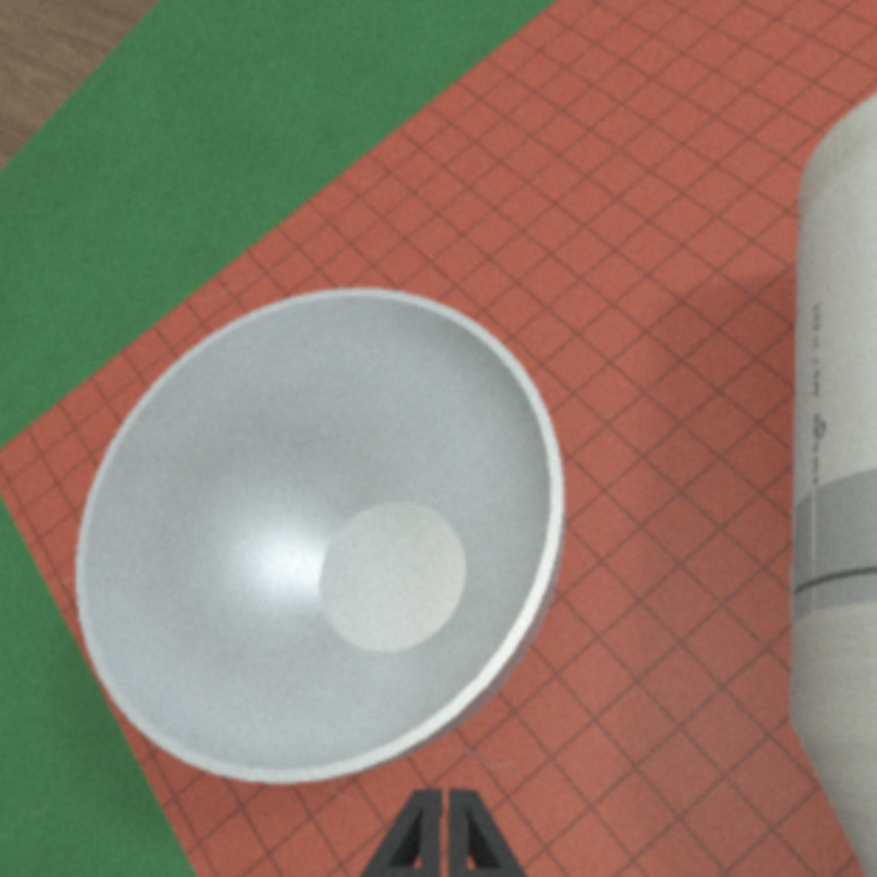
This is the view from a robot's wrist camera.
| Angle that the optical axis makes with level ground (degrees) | 60° |
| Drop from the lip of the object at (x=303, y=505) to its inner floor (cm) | 5.4 cm |
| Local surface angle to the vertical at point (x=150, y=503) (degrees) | 11° |
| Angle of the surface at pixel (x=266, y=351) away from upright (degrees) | 7° |
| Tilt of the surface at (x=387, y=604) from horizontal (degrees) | 0° |
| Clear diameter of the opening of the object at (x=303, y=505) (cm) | 10.0 cm |
